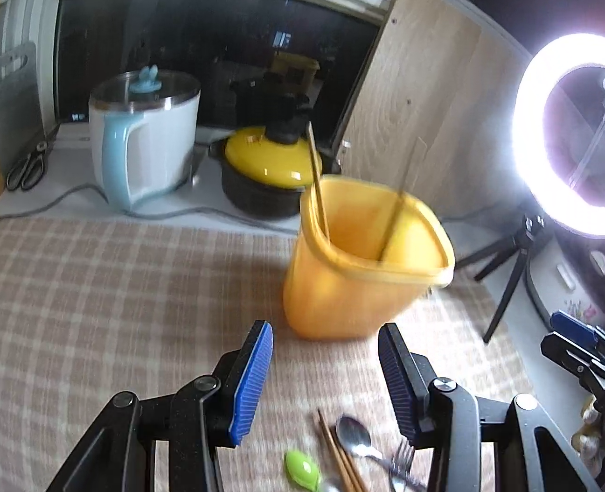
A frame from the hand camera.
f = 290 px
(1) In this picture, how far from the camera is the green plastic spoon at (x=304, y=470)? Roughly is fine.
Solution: 0.20m
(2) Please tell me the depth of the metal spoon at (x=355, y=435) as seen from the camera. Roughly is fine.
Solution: 0.23m
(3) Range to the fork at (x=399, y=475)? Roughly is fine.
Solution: 0.21m
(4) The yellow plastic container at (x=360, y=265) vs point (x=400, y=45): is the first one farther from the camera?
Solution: No
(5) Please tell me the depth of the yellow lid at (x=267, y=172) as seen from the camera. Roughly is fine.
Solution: 0.36m
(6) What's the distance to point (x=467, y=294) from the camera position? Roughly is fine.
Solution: 0.43m
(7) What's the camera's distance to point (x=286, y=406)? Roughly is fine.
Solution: 0.25m
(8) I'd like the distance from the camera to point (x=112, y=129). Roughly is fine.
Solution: 0.25m
